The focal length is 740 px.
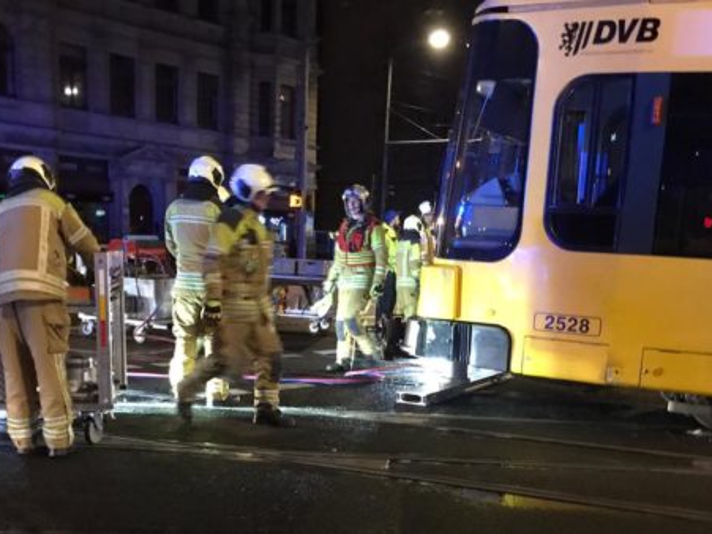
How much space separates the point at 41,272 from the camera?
4.63m

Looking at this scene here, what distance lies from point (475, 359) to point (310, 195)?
28.4m

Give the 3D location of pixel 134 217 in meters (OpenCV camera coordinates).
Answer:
(-9.02, -2.03, 29.90)

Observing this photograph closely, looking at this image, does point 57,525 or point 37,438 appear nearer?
point 57,525

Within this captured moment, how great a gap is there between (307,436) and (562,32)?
3553mm

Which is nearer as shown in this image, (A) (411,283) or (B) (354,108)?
(A) (411,283)

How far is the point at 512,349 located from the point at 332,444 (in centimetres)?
155

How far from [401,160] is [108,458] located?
36.0 meters

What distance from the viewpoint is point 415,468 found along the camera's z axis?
16.2 feet

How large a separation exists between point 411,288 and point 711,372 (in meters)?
4.77

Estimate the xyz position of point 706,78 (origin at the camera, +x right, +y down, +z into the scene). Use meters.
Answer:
(2.45, -1.32, 5.28)

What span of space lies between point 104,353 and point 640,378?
3.81 m

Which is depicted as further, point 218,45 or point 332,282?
point 218,45

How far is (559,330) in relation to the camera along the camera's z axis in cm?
562

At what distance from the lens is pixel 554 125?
560cm

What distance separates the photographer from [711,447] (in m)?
5.67

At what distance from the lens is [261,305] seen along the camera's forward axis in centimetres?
556

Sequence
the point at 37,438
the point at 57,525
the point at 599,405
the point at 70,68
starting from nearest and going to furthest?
the point at 57,525
the point at 37,438
the point at 599,405
the point at 70,68

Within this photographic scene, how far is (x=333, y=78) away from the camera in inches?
1545

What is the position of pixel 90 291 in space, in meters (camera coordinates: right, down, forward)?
(-1.93, 0.18, 5.33)

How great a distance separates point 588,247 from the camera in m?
5.54

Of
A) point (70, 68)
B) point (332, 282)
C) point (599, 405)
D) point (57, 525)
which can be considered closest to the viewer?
point (57, 525)

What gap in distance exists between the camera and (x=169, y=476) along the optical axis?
466 cm
